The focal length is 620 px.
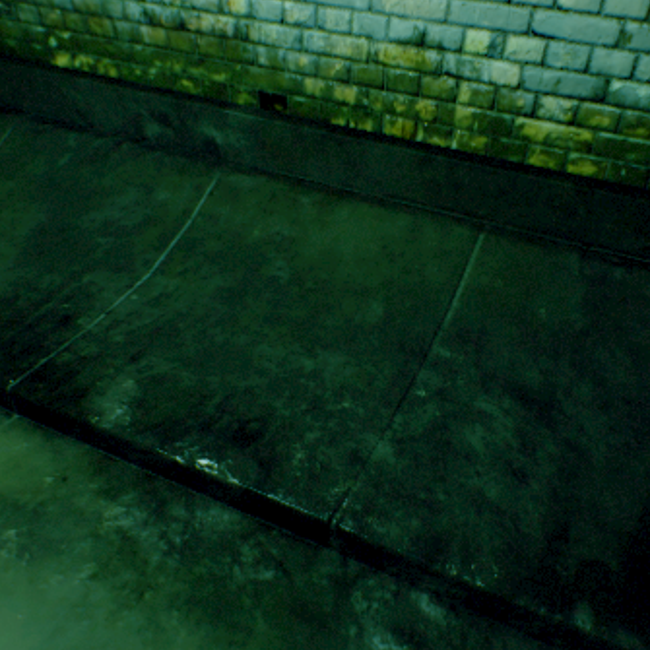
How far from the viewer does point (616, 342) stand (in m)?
2.11

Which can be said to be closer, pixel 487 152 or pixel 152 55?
pixel 487 152

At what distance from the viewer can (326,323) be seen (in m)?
2.40

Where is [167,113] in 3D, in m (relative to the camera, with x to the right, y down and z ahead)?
(-0.72, -0.99, 3.06)

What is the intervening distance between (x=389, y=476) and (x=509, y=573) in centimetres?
45

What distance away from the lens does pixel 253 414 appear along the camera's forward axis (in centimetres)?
210

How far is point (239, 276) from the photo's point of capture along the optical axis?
261 cm

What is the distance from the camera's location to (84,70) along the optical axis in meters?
3.33

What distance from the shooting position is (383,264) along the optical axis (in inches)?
98.3

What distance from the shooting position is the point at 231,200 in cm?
284

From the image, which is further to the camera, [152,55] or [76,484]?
[152,55]

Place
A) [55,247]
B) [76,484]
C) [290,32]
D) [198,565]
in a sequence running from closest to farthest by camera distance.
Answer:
[198,565] < [76,484] < [290,32] < [55,247]

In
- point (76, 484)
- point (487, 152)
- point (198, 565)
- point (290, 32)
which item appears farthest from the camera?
point (290, 32)

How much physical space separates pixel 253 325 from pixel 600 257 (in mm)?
1361

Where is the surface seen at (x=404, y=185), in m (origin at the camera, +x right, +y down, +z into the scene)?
(0.35, -0.59, 2.62)

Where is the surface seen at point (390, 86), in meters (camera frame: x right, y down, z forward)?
(0.28, -0.97, 2.55)

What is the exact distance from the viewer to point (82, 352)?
2387 millimetres

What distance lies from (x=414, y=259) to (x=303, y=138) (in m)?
0.76

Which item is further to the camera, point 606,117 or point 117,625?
point 606,117

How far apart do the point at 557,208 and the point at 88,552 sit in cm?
199

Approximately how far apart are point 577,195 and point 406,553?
1.47 meters

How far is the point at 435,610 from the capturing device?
5.43ft

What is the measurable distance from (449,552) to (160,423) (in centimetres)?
101
